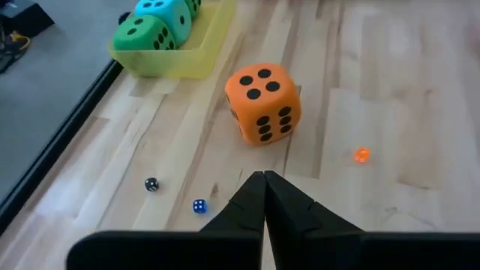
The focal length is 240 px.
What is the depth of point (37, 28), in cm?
242.8
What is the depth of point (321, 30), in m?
0.459
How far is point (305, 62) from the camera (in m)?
0.418
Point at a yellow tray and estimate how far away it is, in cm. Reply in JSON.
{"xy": [187, 62], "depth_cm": 40.9}
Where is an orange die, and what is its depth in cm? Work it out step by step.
Position in the image: (260, 88)
Opposite edges: (250, 65), (279, 138)
Apparent size = sqrt((279 - 250)**2 + (138 - 65)**2) = 79 px
Physical size ~ 10.4 cm
Distance = focal length * physical size / apparent size = 240 * 10.4 / 79 = 31.6 cm
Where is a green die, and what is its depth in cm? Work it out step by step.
Position in the image: (139, 36)
Opposite edges: (115, 32), (169, 32)
Apparent size = 169 - 115 = 54 px
Physical size ~ 9.1 cm
Distance = focal length * physical size / apparent size = 240 * 9.1 / 54 = 40.4 cm
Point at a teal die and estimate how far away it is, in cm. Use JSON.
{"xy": [170, 12], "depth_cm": 43.6}
